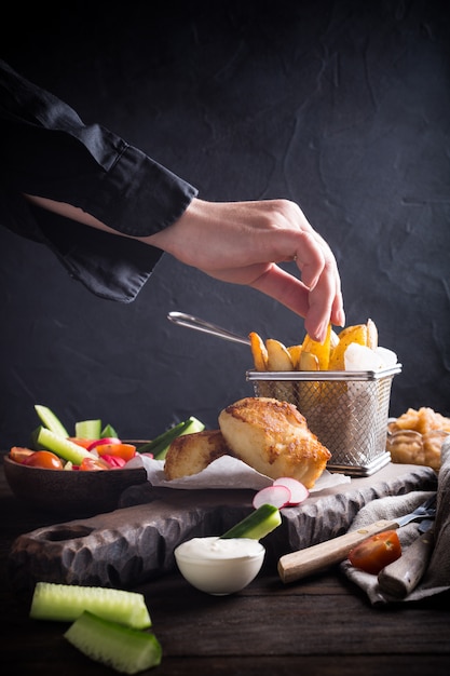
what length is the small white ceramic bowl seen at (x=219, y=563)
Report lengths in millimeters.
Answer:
approximately 57 millimeters
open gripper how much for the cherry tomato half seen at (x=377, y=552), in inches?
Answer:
approximately 0.9 inches
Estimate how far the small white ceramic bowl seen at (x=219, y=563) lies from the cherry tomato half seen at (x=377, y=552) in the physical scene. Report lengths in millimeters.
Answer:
approximately 121 millimeters
